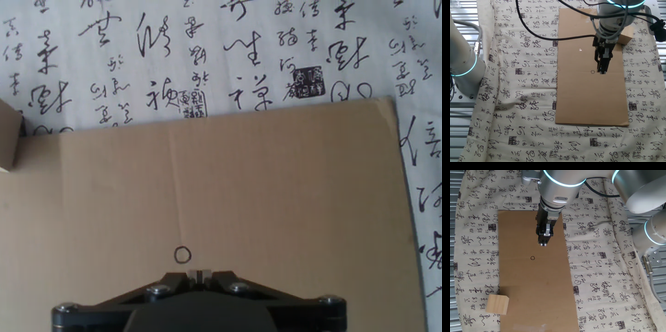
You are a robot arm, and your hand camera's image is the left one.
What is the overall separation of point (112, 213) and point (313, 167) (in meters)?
0.205

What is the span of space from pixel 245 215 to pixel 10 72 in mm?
279

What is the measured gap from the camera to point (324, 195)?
0.419 m

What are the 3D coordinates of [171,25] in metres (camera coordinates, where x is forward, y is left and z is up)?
(0.427, 0.051, 0.145)

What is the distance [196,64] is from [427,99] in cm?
23.9

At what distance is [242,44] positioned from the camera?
0.429 metres

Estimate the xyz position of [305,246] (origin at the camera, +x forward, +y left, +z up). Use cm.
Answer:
(41.5, -8.3, -8.0)

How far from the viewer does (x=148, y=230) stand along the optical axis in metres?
0.410

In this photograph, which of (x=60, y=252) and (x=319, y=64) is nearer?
(x=60, y=252)

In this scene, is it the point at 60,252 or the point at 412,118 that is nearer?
the point at 60,252

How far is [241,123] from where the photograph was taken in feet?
1.379

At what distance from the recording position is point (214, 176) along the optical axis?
41.5 centimetres

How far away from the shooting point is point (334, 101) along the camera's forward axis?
1.399 feet

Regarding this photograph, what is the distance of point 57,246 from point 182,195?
0.433 ft

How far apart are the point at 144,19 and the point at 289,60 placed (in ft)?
0.510

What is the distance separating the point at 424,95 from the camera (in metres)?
0.433

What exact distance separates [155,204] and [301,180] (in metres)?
0.148

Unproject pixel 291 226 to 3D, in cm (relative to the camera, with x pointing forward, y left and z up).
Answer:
(41.5, -7.0, -6.0)

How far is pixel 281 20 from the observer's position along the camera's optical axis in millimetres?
431

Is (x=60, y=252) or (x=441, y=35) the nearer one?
(x=60, y=252)

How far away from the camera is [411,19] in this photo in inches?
17.17
